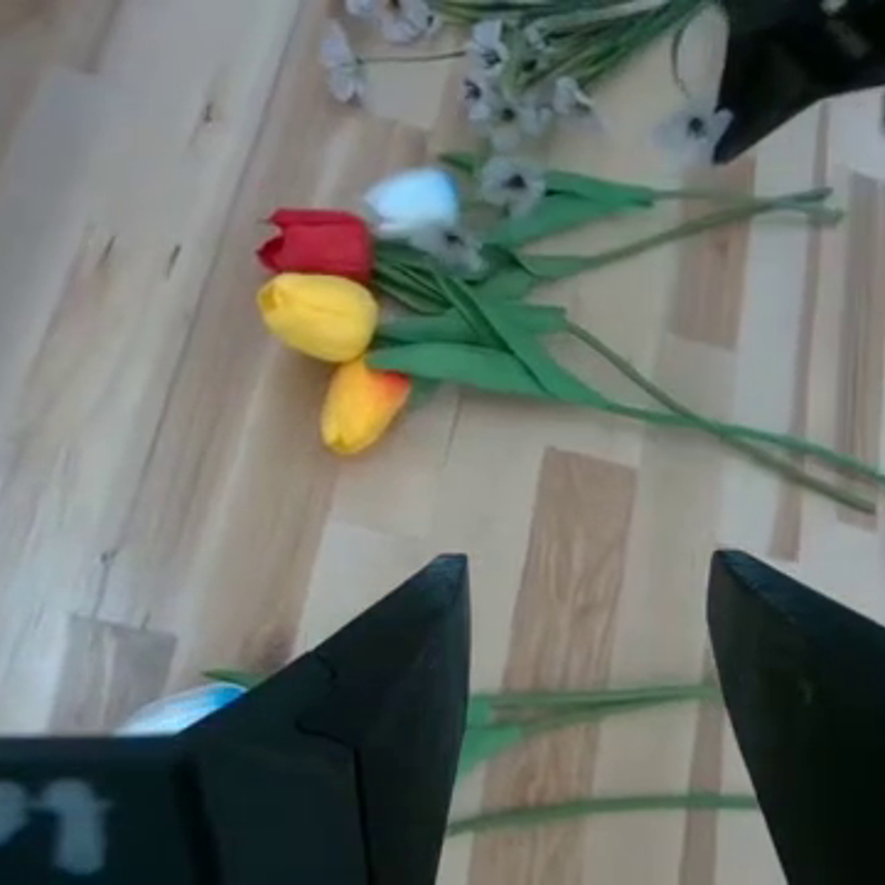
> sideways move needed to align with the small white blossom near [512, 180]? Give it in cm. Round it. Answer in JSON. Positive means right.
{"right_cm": -2}
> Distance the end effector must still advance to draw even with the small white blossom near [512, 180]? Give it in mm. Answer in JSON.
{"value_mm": 329}
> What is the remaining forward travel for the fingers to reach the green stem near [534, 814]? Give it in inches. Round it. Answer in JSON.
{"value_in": 6}
